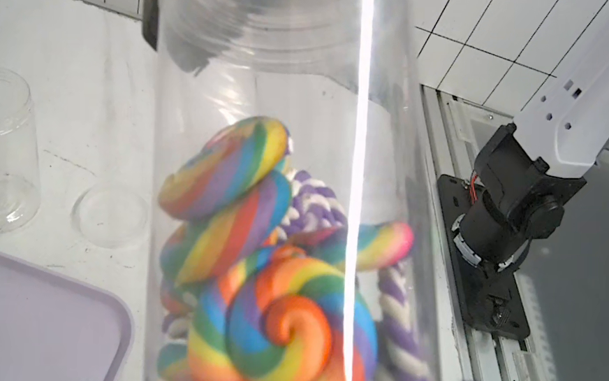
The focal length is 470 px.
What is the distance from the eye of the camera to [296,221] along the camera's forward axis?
0.07m

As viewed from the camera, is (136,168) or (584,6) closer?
(136,168)

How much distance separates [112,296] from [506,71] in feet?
2.16

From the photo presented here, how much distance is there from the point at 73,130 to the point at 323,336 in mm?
480

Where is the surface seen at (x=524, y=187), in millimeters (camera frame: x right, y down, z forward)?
(203, -6, 459)

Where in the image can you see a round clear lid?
(111, 214)

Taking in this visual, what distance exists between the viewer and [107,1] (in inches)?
27.71

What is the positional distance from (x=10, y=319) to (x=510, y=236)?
1.485 feet

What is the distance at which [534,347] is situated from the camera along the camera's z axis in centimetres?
50.7

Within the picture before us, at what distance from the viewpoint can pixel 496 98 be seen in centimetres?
79.5

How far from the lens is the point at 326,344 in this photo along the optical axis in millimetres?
73

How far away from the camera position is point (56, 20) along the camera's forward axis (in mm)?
581

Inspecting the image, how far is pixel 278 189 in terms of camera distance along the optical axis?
0.244ft

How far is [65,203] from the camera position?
0.42 metres

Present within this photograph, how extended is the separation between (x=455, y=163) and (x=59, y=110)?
0.50m

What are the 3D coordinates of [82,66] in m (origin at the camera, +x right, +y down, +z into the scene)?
(-0.270, -0.141, 0.541)
